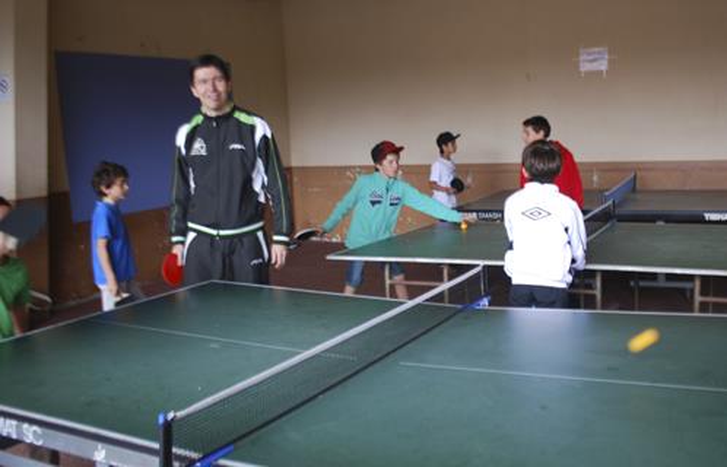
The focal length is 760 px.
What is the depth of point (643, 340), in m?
2.43
